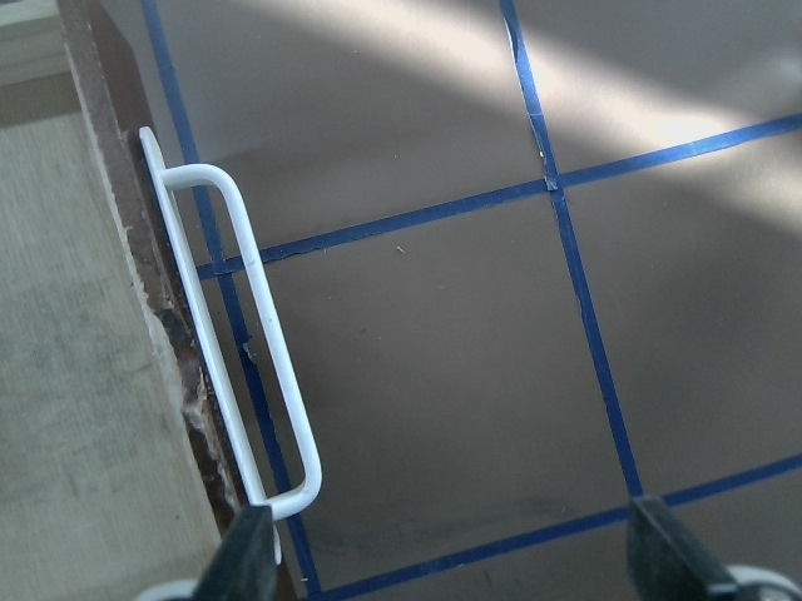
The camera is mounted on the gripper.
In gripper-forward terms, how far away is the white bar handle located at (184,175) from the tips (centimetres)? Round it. Around 10 centimetres forward.
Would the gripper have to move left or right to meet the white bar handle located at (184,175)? Left for the white bar handle located at (184,175).
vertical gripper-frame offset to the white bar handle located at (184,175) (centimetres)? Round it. A correction of 10 centimetres up.
